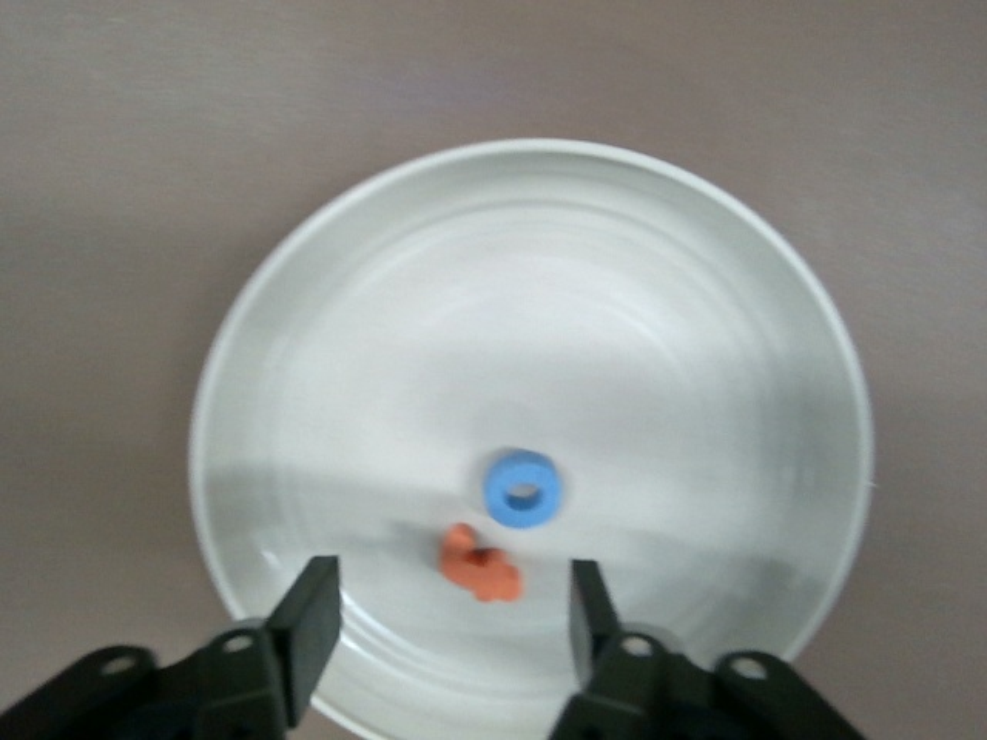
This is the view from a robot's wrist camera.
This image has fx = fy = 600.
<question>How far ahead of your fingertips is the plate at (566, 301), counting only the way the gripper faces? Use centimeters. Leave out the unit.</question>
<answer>2.9</answer>
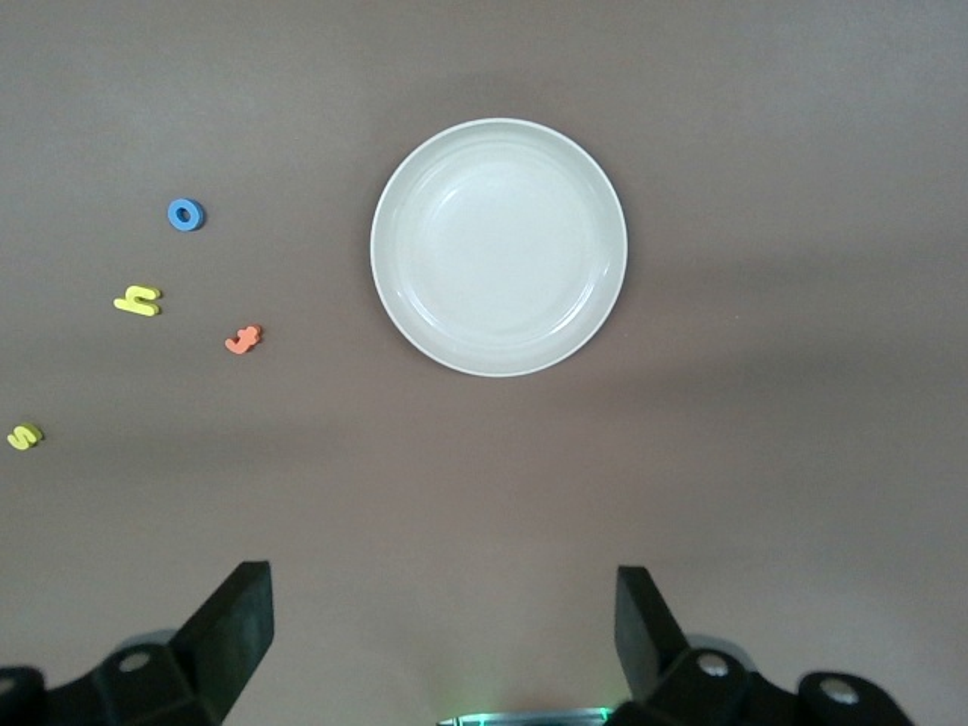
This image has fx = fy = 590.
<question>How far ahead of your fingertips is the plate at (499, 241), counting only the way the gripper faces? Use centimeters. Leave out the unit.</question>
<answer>32.0</answer>
